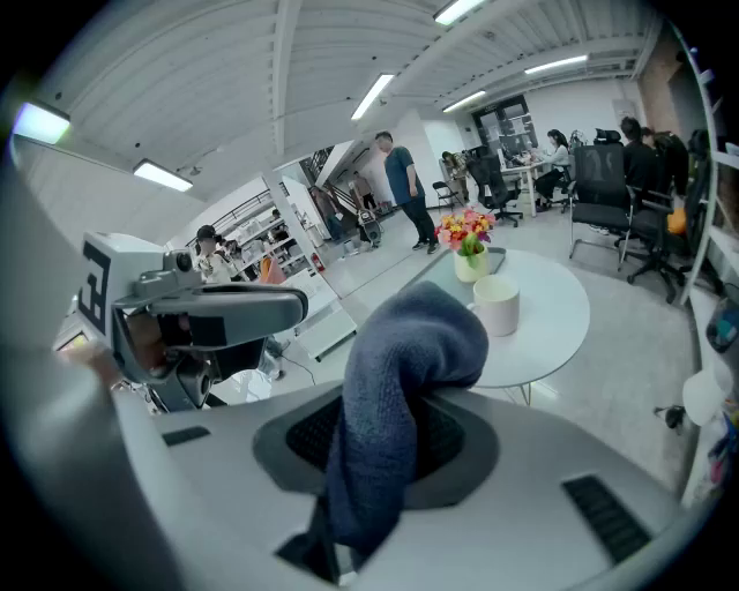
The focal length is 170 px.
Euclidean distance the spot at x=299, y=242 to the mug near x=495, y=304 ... 3.81 metres
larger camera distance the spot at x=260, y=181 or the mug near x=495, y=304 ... the spot at x=260, y=181
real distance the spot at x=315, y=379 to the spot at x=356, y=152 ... 5.87 metres
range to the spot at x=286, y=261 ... 3.28 metres
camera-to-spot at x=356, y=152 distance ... 4.40 metres
